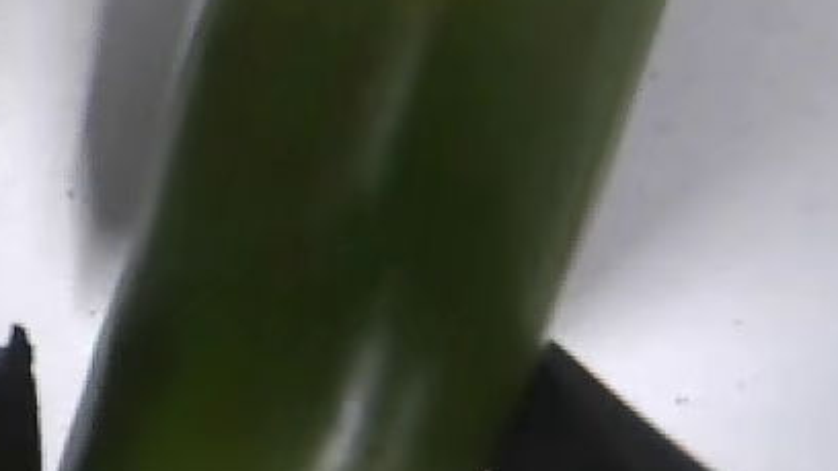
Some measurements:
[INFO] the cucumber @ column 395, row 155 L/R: Right
